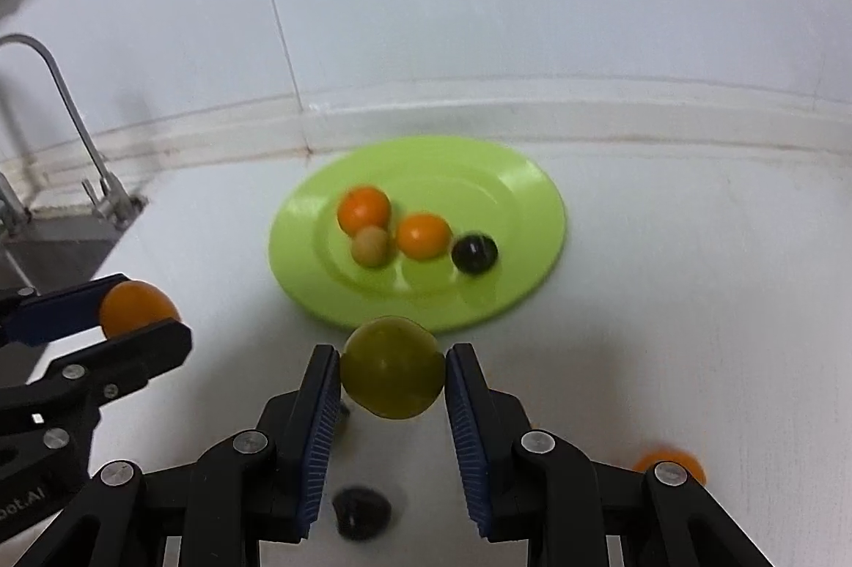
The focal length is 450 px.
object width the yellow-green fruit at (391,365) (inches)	1.1
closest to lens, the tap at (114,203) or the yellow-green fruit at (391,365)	yellow-green fruit
